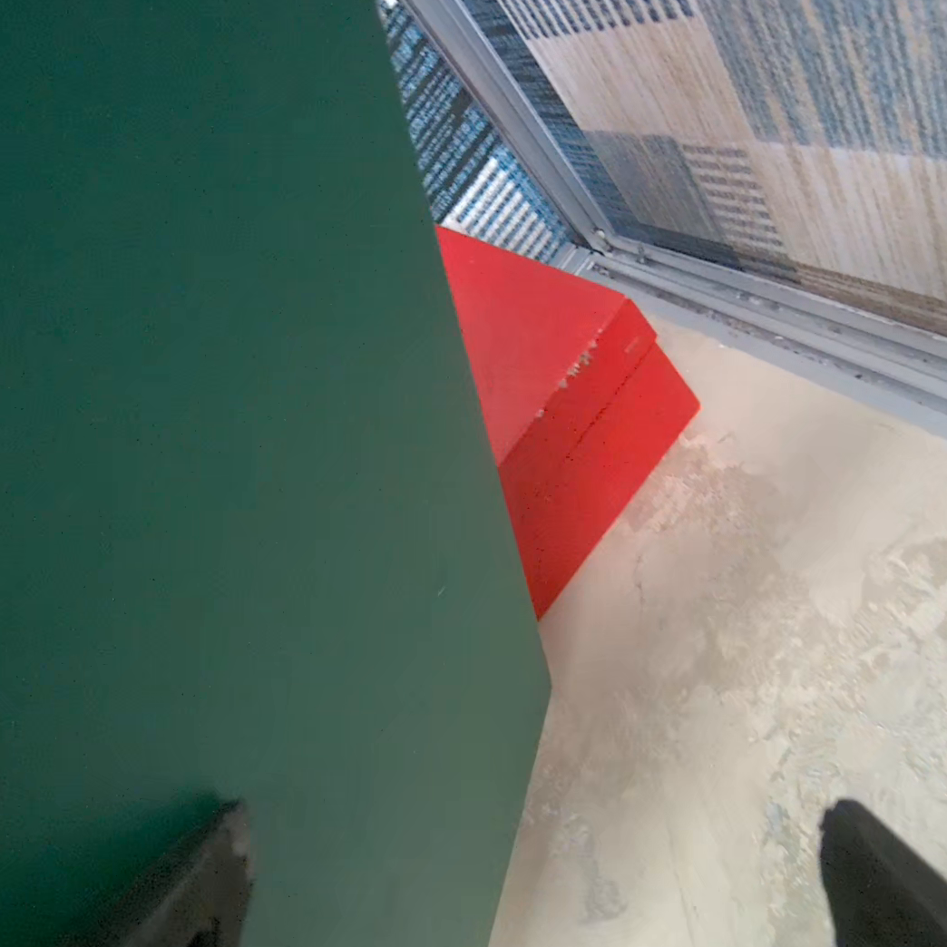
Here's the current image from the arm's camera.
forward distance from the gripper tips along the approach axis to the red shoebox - 32.1 centimetres
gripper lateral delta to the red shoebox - Right 2.9 centimetres
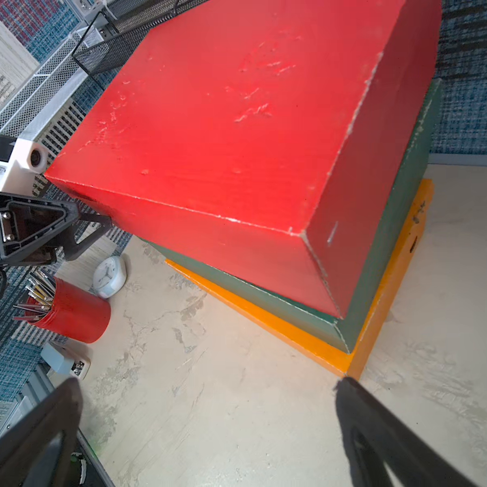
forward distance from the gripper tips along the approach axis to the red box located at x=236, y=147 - 11.2 centimetres
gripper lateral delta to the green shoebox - Right 10.9 centimetres
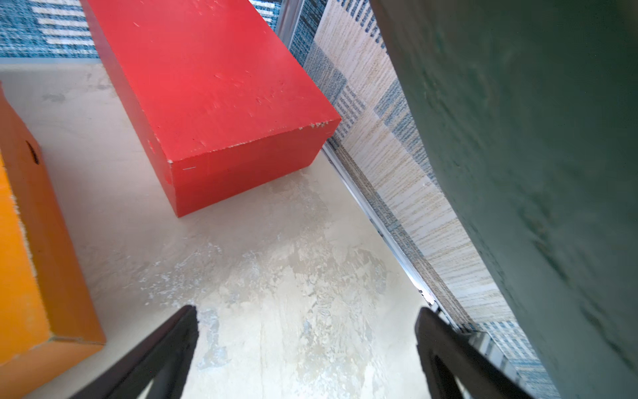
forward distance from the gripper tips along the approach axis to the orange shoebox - 1.9 centimetres
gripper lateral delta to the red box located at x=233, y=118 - Left 8.7 centimetres
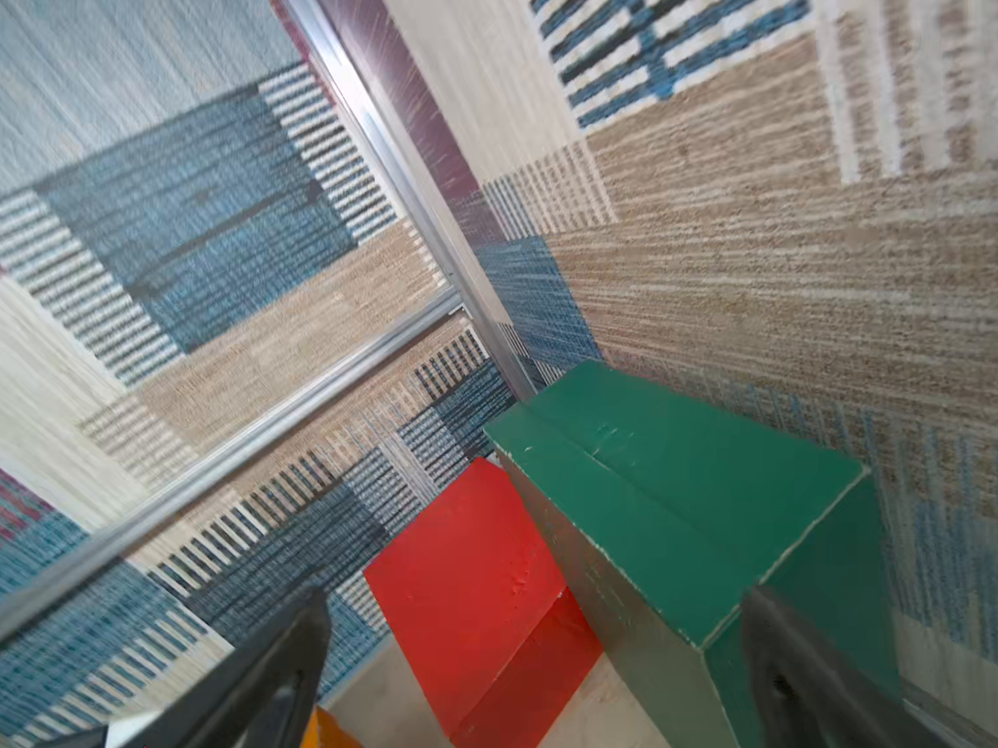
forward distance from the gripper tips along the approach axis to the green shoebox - 11.5 centimetres
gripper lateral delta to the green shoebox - Right 7.7 centimetres
